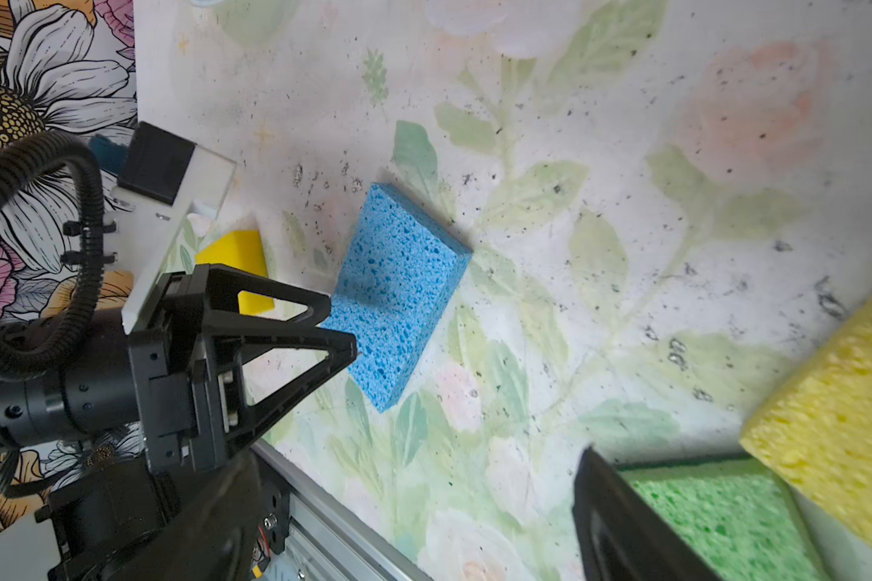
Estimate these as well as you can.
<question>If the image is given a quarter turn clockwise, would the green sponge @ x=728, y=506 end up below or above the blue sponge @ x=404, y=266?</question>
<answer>below</answer>
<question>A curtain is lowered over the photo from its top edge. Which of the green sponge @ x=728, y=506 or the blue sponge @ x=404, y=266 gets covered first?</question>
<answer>the blue sponge</answer>
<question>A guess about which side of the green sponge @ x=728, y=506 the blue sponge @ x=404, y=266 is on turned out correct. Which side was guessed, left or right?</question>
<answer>left</answer>
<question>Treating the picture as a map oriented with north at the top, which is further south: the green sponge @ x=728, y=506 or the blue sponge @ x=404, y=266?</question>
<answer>the green sponge</answer>
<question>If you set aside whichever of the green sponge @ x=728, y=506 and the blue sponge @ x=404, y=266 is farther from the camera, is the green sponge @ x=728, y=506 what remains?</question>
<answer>yes</answer>
